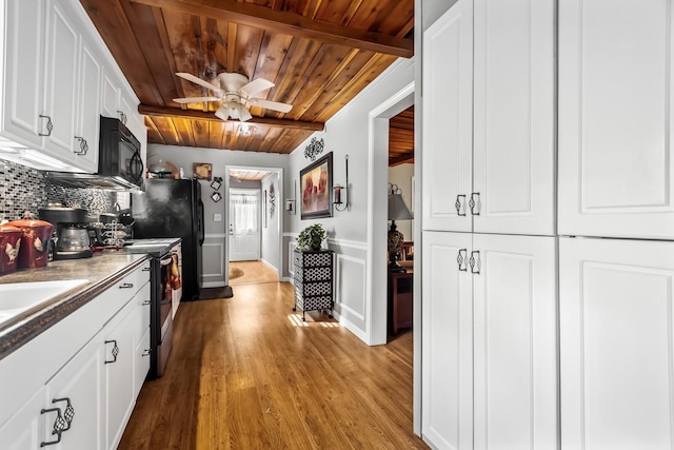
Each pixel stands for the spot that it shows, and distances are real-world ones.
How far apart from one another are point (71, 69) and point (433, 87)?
2003mm

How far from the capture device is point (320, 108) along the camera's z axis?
147 inches

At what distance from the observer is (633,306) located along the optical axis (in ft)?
2.73

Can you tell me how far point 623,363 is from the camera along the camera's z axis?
0.86 metres

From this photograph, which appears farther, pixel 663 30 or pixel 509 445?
pixel 509 445

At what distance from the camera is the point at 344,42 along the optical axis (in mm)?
2164

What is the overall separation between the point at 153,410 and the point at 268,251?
6.15m

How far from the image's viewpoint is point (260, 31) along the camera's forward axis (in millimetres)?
2229

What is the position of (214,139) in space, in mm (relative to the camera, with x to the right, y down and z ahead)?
(-1895, -1318, 4996)

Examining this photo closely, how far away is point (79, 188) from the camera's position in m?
2.68

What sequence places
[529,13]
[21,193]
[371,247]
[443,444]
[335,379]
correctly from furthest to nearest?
[371,247] > [335,379] > [21,193] > [443,444] > [529,13]

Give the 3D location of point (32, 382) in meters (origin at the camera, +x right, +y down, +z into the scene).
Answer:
(-0.73, 0.38, 0.77)

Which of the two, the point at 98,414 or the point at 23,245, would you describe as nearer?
the point at 98,414

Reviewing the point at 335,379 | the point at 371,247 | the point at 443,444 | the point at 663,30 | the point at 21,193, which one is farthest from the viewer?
the point at 371,247

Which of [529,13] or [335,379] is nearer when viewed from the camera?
[529,13]

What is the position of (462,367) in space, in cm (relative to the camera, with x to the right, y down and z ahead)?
(54, 61, 139)

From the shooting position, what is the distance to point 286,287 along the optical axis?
5516mm

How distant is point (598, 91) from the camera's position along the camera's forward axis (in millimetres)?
903

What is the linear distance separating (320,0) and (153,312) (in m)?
2.31

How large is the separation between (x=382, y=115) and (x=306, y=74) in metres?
0.77

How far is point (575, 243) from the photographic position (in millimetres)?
967

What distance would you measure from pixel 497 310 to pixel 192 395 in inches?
76.6

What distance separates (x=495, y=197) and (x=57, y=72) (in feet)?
7.20
